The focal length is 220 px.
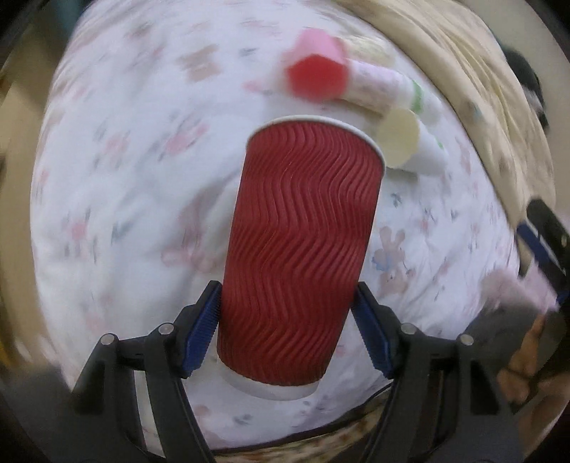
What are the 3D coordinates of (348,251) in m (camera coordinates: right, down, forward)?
(0.027, 0.010, 0.094)

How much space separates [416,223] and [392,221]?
44mm

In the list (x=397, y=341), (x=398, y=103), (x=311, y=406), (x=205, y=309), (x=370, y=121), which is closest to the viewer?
(x=397, y=341)

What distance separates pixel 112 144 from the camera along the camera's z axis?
0.158 metres

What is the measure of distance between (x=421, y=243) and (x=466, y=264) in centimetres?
12.0

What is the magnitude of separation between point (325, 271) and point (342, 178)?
0.131 ft

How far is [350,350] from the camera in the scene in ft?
0.646

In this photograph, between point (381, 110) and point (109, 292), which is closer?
point (109, 292)

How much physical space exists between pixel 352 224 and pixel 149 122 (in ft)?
0.696

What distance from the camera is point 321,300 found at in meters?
0.089

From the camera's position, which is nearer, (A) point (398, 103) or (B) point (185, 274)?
(B) point (185, 274)

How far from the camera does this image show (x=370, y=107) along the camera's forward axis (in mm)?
221

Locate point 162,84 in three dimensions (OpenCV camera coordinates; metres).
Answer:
(-0.138, -0.160, 0.176)

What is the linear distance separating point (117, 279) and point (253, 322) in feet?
0.477

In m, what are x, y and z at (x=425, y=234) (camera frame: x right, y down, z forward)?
(0.185, 0.007, 0.250)

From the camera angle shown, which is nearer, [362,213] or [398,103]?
[362,213]

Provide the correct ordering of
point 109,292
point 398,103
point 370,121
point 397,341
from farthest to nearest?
point 370,121 → point 398,103 → point 109,292 → point 397,341

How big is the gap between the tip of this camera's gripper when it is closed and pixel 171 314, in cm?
10.9

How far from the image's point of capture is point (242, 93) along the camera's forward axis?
0.664 ft

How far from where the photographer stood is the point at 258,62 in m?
0.211

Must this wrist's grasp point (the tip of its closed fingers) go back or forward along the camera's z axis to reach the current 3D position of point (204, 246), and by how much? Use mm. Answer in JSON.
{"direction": "forward", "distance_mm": 49}

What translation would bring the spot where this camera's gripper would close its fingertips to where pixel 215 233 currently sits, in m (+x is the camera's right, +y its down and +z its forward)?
(-0.061, -0.031, 0.053)

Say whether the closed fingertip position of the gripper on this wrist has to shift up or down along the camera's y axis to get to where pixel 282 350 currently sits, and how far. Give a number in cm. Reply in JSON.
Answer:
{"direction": "down", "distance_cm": 1.9}

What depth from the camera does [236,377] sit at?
0.089m

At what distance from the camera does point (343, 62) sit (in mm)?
181

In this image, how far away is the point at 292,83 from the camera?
200 millimetres
